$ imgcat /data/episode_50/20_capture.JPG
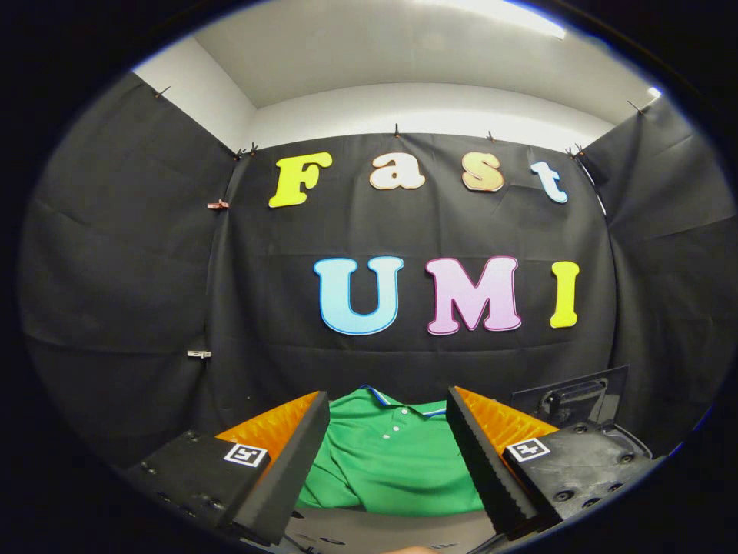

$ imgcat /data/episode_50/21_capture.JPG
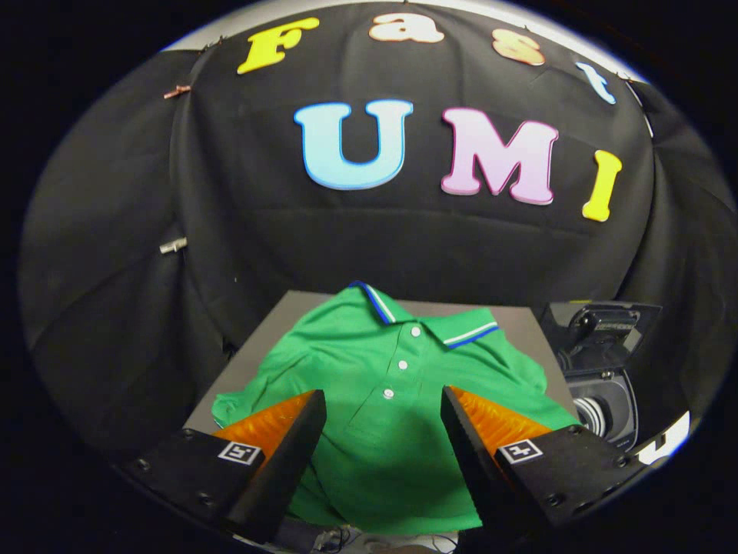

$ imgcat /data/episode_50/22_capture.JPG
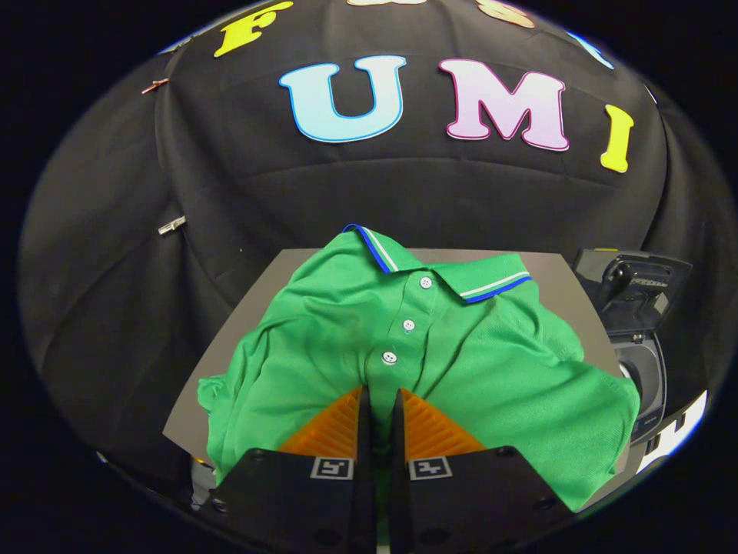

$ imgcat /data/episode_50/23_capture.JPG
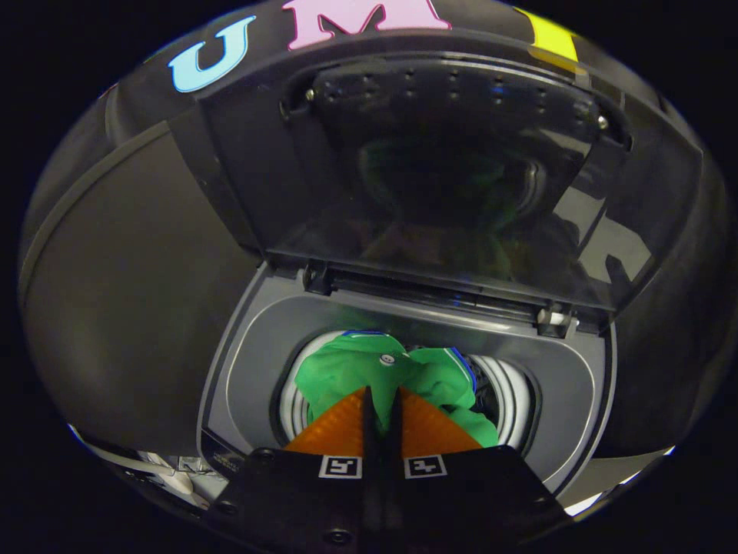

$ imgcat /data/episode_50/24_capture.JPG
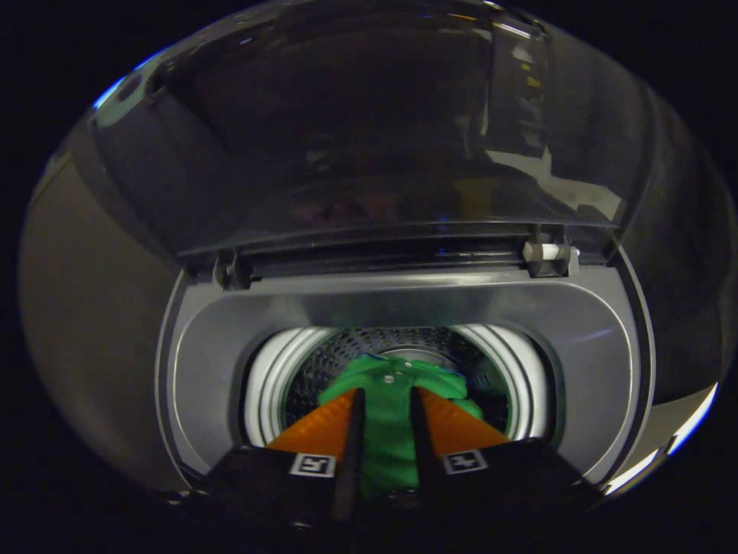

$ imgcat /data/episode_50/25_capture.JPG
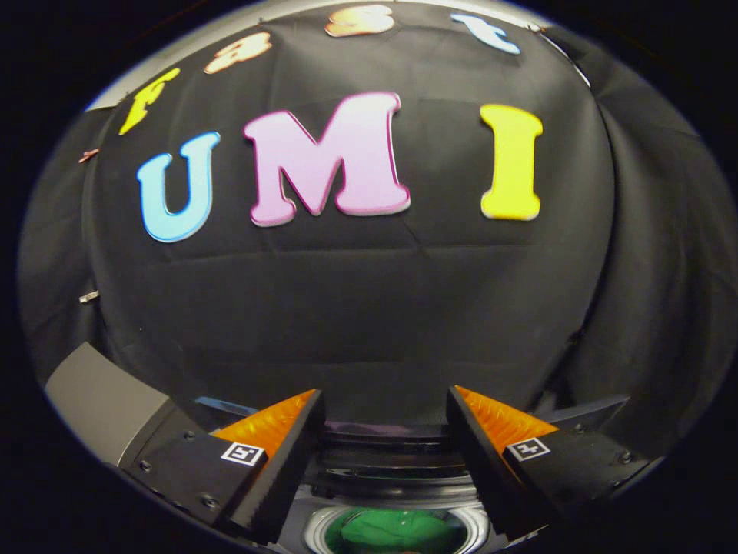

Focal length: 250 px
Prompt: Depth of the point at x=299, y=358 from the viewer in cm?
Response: 65.4 cm

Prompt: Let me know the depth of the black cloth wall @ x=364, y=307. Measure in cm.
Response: 59.2 cm

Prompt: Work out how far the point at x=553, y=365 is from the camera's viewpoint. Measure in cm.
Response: 63.8 cm

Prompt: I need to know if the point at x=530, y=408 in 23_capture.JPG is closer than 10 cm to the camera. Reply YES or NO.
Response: NO

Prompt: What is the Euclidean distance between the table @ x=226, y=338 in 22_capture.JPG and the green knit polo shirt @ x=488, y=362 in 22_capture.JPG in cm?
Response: 21.5 cm

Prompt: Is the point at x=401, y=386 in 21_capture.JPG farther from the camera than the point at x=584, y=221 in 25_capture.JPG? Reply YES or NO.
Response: NO

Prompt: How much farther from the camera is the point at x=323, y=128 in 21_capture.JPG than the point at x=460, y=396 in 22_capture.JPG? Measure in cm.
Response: 45.1 cm

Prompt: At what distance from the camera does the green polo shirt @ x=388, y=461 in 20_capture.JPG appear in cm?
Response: 18.7 cm

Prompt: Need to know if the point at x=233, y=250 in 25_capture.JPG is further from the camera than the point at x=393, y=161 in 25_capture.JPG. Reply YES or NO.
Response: YES

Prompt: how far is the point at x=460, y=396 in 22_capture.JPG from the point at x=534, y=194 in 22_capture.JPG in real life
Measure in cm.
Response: 74.2 cm

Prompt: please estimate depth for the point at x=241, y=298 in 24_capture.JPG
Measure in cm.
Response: 16.5 cm

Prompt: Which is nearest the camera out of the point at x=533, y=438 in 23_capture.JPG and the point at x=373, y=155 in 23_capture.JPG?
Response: the point at x=373, y=155 in 23_capture.JPG

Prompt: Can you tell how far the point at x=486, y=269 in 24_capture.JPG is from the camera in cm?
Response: 14.2 cm

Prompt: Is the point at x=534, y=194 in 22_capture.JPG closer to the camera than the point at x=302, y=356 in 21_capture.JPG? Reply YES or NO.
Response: NO

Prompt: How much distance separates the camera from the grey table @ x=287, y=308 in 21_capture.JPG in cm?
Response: 33.7 cm

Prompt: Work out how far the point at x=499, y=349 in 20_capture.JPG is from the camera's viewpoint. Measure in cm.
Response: 80.8 cm

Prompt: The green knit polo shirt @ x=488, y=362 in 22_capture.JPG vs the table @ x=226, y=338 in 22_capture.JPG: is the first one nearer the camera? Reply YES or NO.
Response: YES

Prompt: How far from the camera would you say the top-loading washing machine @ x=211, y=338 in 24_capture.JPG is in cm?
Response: 17.3 cm

